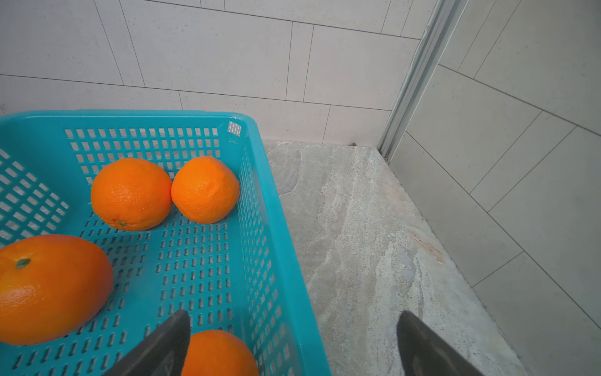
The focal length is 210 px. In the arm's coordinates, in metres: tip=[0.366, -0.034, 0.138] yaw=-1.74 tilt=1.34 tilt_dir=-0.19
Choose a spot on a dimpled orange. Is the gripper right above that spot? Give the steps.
Dimpled orange: pixel (205, 188)
Going straight down, the gripper lands at: (290, 331)
Gap right in the picture ≈ -0.091 m
Gap up in the picture ≈ 0.140 m
Picture right, in the arm's axes = (cos(yaw), sin(yaw)) = (cos(-1.74), sin(-1.74)) = (-0.168, -0.986)
Picture up, in the arm's axes = (-sin(yaw), cos(yaw)) = (0.986, -0.168)
Move = gap right · picture right + gap up · picture up = -0.091 · (-0.168, -0.986) + 0.140 · (0.986, -0.168) = (0.153, 0.066) m
Goal = tip + move = (0.366, -0.034) + (0.153, 0.066) = (0.519, 0.032) m
Distance to move = √(0.153² + 0.066²) = 0.167 m
Lined up (within 0.02 m)? 0.167 ≥ 0.02, so no
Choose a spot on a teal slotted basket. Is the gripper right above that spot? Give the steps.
Teal slotted basket: pixel (222, 270)
Going straight down, the gripper lands at: (290, 331)
Gap right in the picture ≈ -0.067 m
Gap up in the picture ≈ 0.088 m
Picture right, in the arm's axes = (cos(yaw), sin(yaw)) = (cos(-1.74), sin(-1.74)) = (-0.168, -0.986)
Picture up, in the arm's axes = (-sin(yaw), cos(yaw)) = (0.986, -0.168)
Move = gap right · picture right + gap up · picture up = -0.067 · (-0.168, -0.986) + 0.088 · (0.986, -0.168) = (0.098, 0.051) m
Goal = tip + move = (0.366, -0.034) + (0.098, 0.051) = (0.464, 0.017) m
Distance to move = √(0.098² + 0.051²) = 0.110 m
Lined up (within 0.02 m)? 0.110 ≥ 0.02, so no
